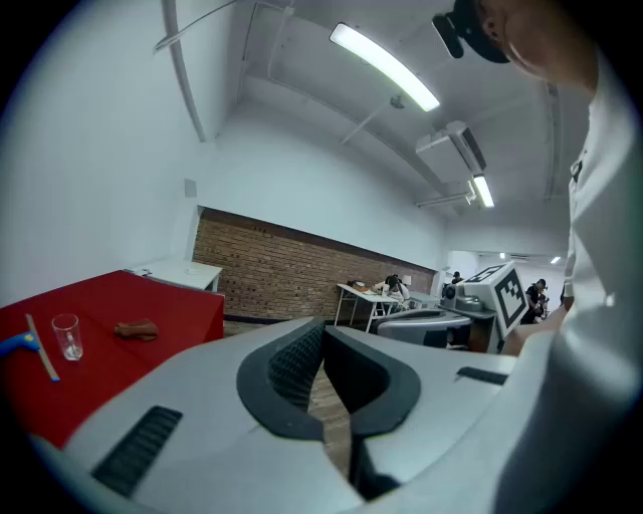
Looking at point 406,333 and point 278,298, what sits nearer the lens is point 406,333.
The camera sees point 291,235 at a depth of 2.05 m.
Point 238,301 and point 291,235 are 1.16 m apart.
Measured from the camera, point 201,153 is 1.29 m away.
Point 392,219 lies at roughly 2.65 m from the camera.
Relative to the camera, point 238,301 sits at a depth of 1.83 m.
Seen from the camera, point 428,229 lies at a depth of 3.22 m.
